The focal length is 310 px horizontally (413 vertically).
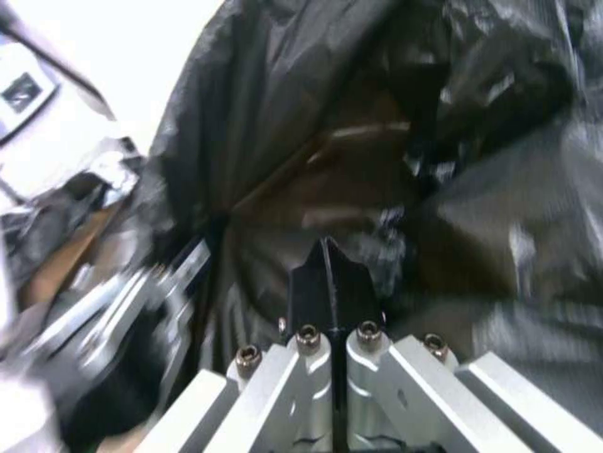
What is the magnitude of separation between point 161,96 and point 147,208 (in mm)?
523

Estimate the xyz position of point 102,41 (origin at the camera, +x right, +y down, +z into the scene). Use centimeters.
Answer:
(-37.0, -25.8, 55.8)

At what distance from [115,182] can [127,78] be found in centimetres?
34.2

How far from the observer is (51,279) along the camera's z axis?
0.707 metres

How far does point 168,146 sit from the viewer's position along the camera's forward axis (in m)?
0.167

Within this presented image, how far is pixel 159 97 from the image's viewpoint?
61.3cm

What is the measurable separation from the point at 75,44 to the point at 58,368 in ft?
2.101

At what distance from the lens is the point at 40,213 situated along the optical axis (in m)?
0.710

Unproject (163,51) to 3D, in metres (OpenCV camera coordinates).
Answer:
(-0.249, -0.237, 0.543)

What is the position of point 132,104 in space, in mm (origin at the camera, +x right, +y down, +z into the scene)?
(-363, -197, 645)

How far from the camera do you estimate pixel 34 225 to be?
0.691 m

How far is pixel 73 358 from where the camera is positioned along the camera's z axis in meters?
0.128

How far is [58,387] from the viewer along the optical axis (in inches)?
4.79

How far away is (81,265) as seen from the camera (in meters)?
0.777

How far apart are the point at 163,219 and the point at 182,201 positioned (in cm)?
1.4

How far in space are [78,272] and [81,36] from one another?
0.439m

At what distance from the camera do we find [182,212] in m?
0.183
